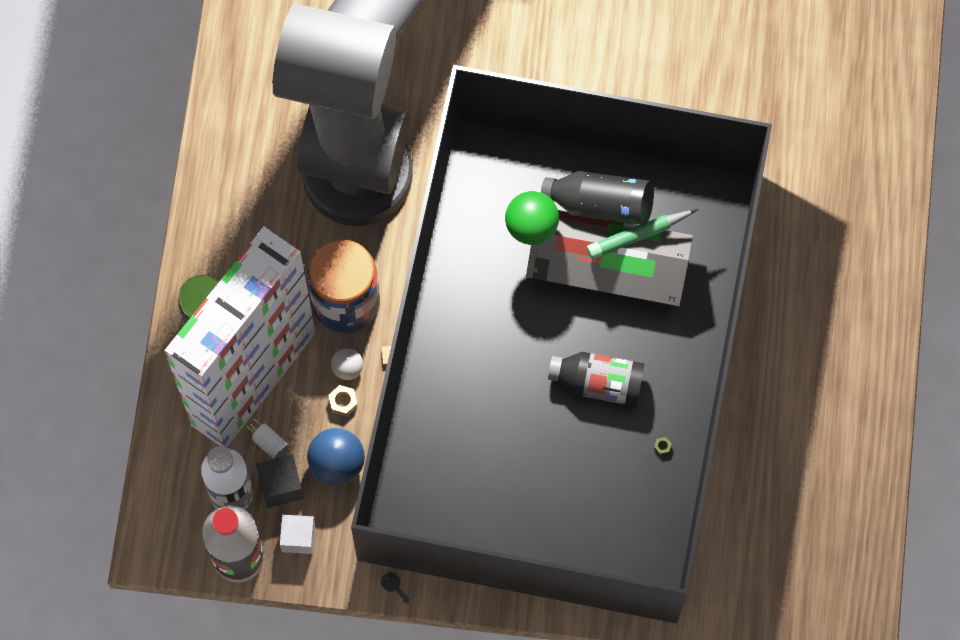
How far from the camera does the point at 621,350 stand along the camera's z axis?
347.5cm

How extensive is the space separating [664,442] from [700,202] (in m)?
0.324

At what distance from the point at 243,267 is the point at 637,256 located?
526mm

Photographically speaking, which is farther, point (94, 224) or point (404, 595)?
point (94, 224)

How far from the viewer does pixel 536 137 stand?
3.564 meters

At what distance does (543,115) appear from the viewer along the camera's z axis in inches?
137.73

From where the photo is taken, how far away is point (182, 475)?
11.244ft

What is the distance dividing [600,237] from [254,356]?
0.466 meters

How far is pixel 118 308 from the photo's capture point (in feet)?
14.096

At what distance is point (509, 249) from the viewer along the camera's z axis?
3.517m

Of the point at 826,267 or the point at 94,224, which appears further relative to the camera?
the point at 94,224

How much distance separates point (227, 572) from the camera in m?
3.338

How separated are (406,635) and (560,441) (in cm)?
79.7

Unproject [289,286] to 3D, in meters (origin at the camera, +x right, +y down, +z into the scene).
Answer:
(-0.224, -0.039, 3.238)

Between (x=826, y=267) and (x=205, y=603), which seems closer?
(x=826, y=267)

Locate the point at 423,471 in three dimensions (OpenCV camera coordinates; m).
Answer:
(-0.070, 0.188, 3.426)

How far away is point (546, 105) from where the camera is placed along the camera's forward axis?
136.44 inches
